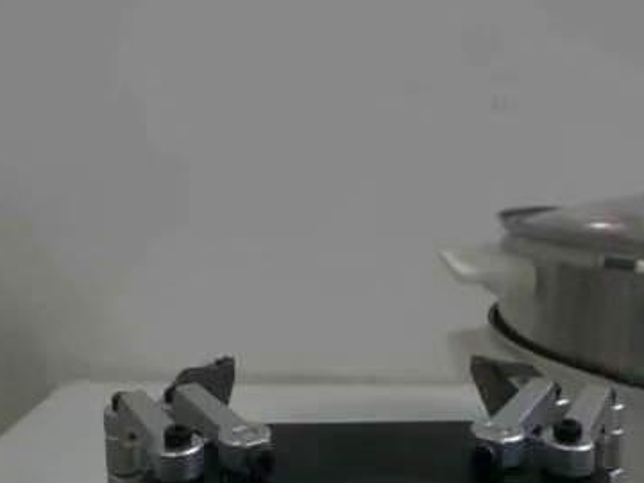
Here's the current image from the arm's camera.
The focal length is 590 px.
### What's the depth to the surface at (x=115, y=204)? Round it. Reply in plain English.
Approximately 68 cm.

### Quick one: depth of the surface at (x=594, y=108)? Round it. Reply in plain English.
66 cm from the camera.

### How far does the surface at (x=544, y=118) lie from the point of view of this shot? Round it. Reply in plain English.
I'd estimate 66 cm.

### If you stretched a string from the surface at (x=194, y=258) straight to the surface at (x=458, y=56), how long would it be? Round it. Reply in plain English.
approx 38 cm

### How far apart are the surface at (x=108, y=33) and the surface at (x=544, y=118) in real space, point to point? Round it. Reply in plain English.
It's about 50 cm.

